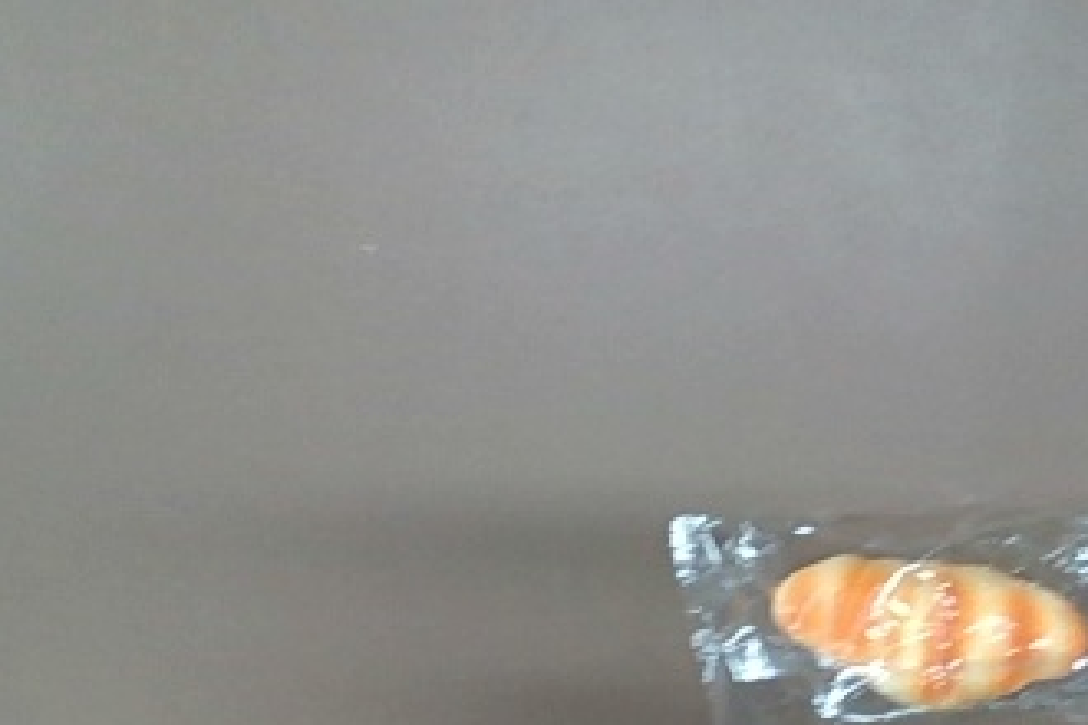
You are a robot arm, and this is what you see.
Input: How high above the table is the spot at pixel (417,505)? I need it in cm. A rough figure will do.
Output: around 0 cm
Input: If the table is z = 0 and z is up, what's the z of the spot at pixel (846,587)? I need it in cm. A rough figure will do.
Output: around 2 cm
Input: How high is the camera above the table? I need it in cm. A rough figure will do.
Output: around 55 cm
